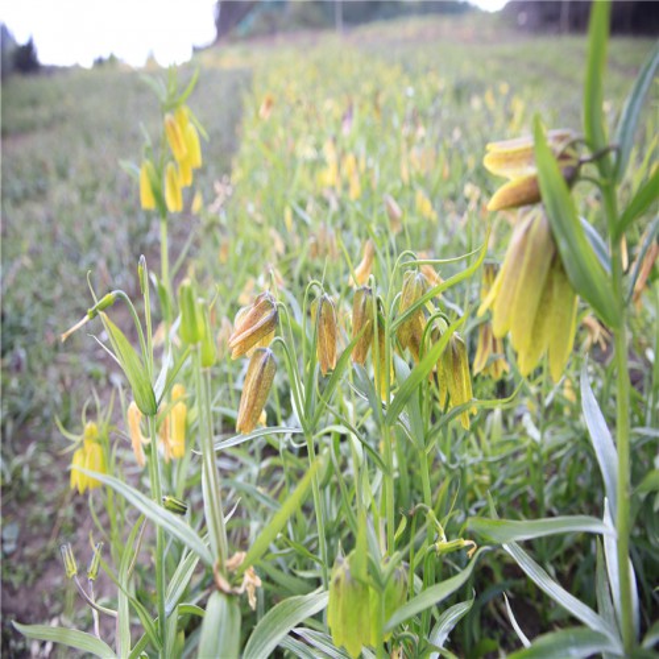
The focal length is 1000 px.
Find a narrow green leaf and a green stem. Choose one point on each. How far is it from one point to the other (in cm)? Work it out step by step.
Narrow green leaf: pixel (571, 235), depth ≈ 26.2 cm
Green stem: pixel (622, 430), depth ≈ 28.5 cm
Offset across the image ≈ 5.7 cm
Depth offset = 28.5 - 26.2 = 2.3 cm
Distance = sqrt(offset across the image^2 + depth offset^2) = sqrt(5.7^2 + 2.3^2) = 6.1 cm
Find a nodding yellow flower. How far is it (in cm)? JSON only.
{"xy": [534, 298], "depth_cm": 27.6}
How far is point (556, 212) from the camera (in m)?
0.26
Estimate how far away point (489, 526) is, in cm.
29.2
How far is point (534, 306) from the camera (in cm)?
27.7
